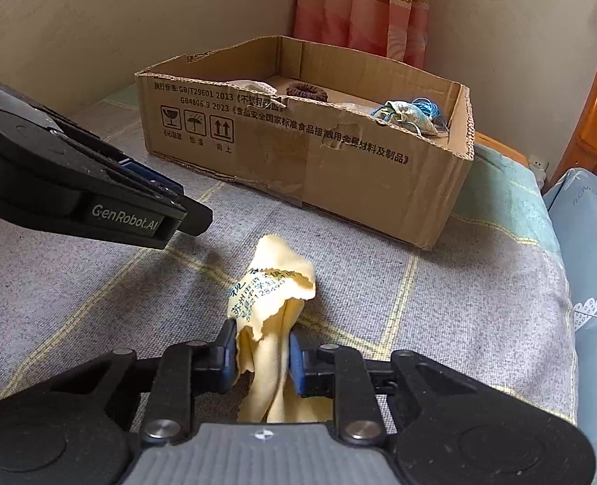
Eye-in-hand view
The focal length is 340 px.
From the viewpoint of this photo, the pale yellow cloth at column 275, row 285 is 0.137 meters away.
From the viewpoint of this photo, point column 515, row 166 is 0.366 meters away.
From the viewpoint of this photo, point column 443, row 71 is 0.999 meters away.
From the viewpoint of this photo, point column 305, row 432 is 0.057 meters away.
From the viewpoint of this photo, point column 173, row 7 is 0.412 meters away.
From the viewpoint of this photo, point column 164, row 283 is 0.181 meters away.
